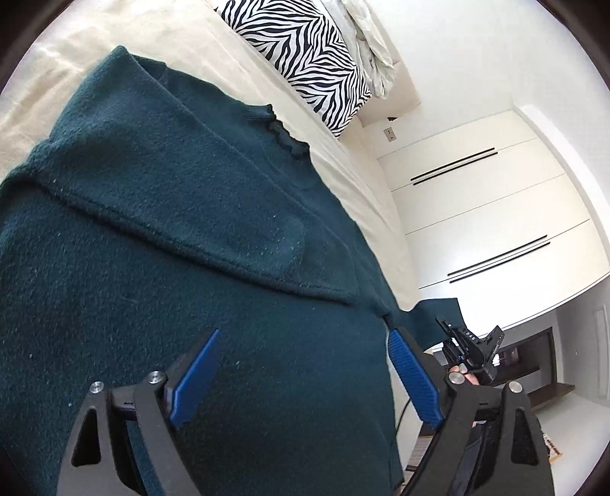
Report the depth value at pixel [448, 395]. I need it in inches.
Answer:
It's roughly 2.4in from the lens.
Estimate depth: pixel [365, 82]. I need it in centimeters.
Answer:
It's roughly 63.5cm from the lens.
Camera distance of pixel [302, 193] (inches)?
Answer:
I'd estimate 11.6in.
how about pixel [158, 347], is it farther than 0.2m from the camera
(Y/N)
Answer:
N.
